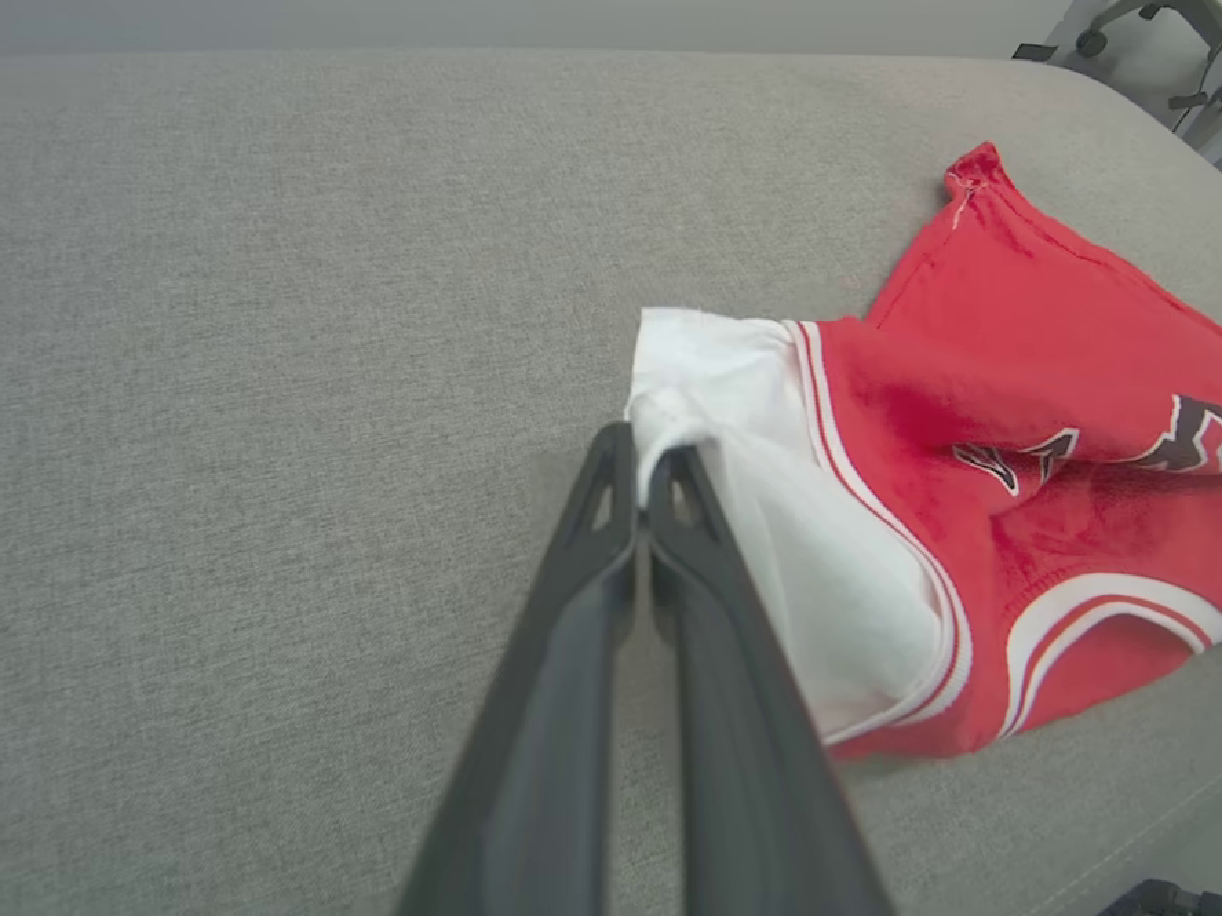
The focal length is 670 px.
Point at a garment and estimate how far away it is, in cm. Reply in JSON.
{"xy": [1000, 452], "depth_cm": 26.3}
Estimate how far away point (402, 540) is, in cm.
20.7
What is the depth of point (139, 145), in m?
0.277
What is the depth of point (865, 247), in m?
0.338
